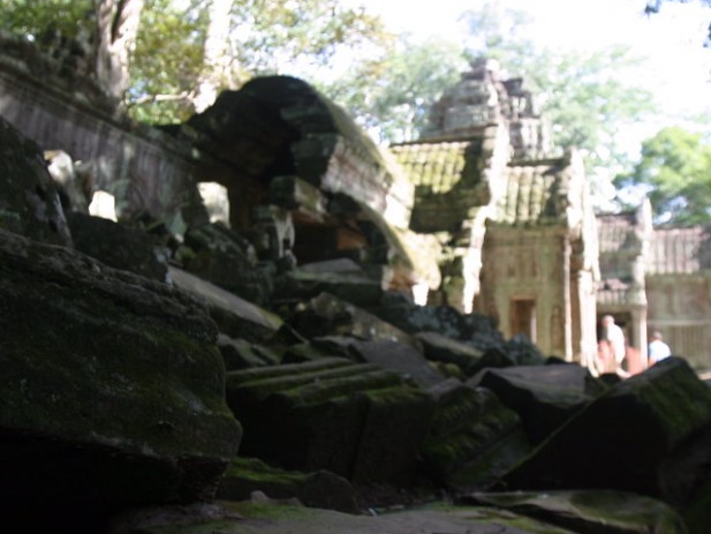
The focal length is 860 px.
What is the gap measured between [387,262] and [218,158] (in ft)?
6.78

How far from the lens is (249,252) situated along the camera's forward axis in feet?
21.2

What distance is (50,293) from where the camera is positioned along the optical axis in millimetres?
1735

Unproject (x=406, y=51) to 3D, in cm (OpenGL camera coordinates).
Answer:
(46, 196, -779)

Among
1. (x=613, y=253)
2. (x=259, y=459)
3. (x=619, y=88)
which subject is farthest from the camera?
(x=613, y=253)

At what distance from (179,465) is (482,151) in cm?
1002

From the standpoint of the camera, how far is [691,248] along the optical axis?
70.3ft

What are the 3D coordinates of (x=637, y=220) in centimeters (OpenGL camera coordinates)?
(685, 112, -2061)

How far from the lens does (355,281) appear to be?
662cm

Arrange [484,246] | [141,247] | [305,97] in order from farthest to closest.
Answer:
[484,246]
[305,97]
[141,247]

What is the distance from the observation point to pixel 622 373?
1252cm

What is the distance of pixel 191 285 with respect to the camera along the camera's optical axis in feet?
14.4

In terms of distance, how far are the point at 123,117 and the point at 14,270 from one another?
6.04 metres

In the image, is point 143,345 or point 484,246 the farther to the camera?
point 484,246

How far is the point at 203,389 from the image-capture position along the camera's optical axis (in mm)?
1859

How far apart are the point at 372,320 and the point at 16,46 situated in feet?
11.4

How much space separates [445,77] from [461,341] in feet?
27.1

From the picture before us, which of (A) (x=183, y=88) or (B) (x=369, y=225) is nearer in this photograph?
(B) (x=369, y=225)

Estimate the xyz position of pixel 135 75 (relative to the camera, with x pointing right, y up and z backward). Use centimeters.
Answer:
(-386, 336, -1526)

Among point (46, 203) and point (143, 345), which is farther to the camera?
point (46, 203)

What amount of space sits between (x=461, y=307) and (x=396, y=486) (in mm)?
7636

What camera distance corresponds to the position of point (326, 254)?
859cm

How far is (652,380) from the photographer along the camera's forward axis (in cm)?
307
